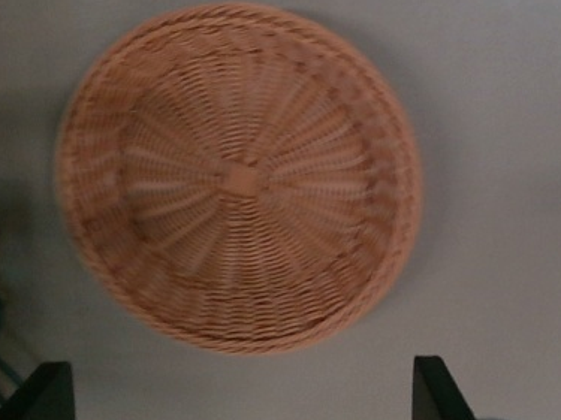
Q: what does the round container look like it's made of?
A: woven wicker or a similar cane-like material
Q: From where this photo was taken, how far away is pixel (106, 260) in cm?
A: It's 50.9cm away.
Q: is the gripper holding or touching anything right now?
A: no, nothing between the fingers
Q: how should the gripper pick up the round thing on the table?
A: Pinch it gently by the rim with one finger inside and one outside, since it's too wide to grasp across.
